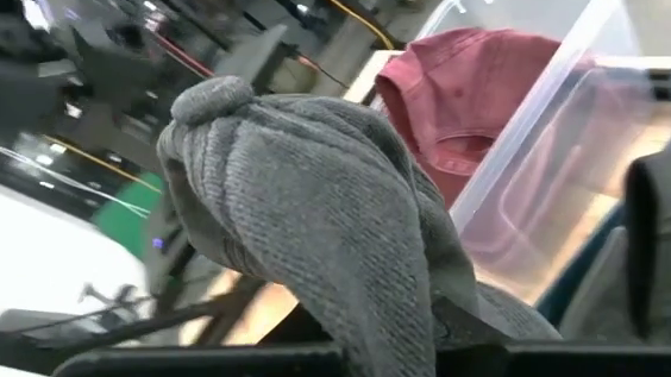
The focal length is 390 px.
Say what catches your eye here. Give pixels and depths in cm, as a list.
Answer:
- floppy knit (333, 220): 7.5 cm

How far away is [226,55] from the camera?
4.608 feet

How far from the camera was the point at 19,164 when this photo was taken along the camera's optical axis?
10.013 ft

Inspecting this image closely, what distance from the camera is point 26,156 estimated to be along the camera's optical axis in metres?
3.049

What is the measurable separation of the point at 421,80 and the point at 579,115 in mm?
140

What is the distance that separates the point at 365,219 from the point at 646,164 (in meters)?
0.206

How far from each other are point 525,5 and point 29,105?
38.3 centimetres

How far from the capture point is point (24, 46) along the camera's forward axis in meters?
0.244

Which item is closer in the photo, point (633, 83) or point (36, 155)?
point (633, 83)

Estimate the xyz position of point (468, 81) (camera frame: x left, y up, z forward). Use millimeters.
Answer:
(-131, 106, 387)

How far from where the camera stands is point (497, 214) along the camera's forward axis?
27.8cm

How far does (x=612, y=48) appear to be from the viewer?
279mm

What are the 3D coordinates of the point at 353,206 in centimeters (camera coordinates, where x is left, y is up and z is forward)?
(-0.4, -0.4, 7.7)

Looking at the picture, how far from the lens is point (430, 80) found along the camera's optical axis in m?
0.392

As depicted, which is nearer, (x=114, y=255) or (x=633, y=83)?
(x=633, y=83)

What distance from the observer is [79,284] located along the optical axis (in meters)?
2.970

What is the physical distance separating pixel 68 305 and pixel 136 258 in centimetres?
70.5

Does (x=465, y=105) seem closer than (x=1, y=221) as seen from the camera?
Yes
